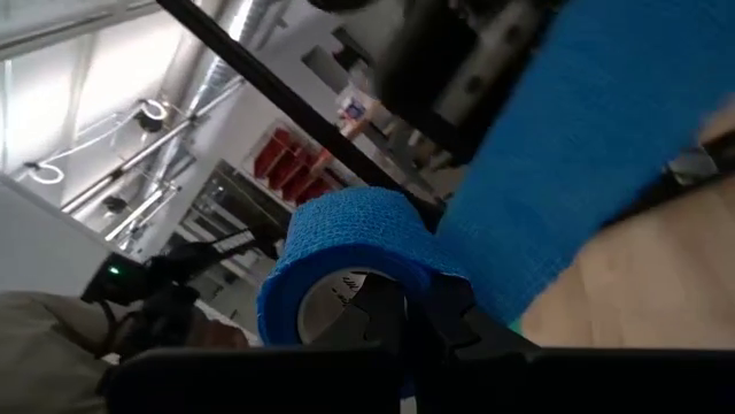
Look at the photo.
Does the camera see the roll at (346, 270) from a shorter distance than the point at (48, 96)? yes
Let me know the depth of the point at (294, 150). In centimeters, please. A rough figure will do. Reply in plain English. The point at (294, 150) appears at a camera distance of 540 cm.
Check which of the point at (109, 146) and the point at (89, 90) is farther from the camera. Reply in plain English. In terms of distance to the camera, between the point at (109, 146) and the point at (89, 90) the larger belongs to the point at (109, 146).
